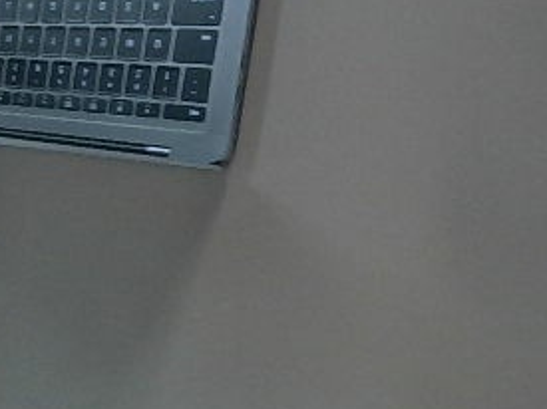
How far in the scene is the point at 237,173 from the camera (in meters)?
0.425

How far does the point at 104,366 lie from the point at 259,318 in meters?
0.099

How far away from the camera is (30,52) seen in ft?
1.658

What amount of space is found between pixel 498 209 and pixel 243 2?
6.10 inches

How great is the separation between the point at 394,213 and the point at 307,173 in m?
0.047

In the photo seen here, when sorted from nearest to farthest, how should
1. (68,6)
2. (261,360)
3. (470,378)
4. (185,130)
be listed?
(470,378) → (261,360) → (185,130) → (68,6)

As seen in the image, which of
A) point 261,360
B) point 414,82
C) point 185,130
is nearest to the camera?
point 414,82

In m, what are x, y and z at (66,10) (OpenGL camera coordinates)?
(-0.110, 0.103, -0.491)

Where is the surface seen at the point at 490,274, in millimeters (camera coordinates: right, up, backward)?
(83, -27, -349)

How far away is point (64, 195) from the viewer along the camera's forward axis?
492 mm

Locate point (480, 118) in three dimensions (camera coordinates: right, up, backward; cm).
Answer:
(8.1, 3.4, -35.8)

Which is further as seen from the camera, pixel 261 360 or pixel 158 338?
pixel 158 338

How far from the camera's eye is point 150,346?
0.446m

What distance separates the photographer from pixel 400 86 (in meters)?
0.380

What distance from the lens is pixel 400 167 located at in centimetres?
37.6

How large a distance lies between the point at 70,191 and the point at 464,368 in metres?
0.239

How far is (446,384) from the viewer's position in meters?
0.355

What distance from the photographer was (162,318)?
17.46 inches

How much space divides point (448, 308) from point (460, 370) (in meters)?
0.024

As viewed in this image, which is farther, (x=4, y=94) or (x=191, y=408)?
(x=4, y=94)

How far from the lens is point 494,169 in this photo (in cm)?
35.3

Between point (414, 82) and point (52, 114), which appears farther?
point (52, 114)

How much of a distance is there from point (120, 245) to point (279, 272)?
0.100 meters
